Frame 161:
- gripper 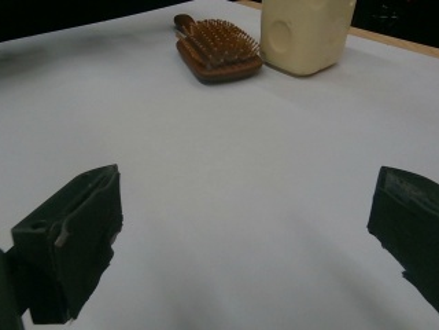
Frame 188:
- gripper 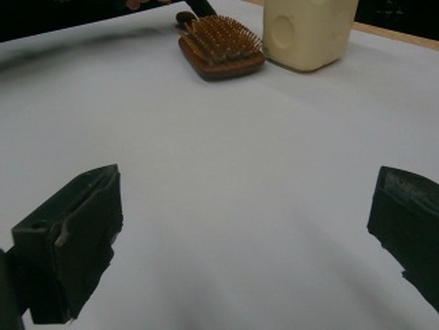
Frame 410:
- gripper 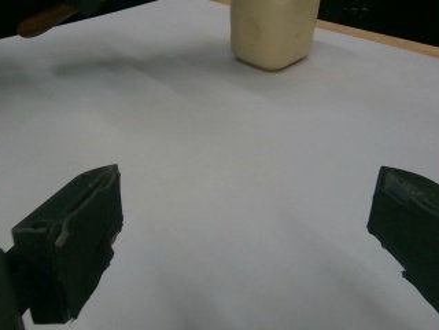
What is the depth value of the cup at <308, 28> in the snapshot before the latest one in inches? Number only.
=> 12.0
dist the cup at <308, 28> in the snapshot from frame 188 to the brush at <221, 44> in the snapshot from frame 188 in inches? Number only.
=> 3.7
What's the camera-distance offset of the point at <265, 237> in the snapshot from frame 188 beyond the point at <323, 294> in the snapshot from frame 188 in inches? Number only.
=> 1.1
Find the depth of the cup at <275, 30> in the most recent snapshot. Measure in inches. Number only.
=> 12.4
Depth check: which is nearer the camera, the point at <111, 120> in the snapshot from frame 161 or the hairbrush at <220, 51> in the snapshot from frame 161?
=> point at <111, 120> in the snapshot from frame 161
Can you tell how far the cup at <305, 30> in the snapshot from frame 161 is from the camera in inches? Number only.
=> 12.1
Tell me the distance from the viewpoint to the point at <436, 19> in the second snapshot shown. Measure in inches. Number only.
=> 58.9
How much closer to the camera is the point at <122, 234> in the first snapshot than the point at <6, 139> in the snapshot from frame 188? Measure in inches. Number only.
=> 3.2
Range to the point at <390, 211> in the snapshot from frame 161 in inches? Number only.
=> 3.3
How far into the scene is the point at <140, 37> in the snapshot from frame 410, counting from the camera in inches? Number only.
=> 17.9
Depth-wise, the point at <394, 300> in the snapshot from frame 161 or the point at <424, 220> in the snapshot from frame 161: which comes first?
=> point at <424, 220> in the snapshot from frame 161
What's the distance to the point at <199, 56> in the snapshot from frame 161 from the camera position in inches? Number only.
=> 13.5
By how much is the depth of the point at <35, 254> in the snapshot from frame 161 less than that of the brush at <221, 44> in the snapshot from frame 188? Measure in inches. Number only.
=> 10.9
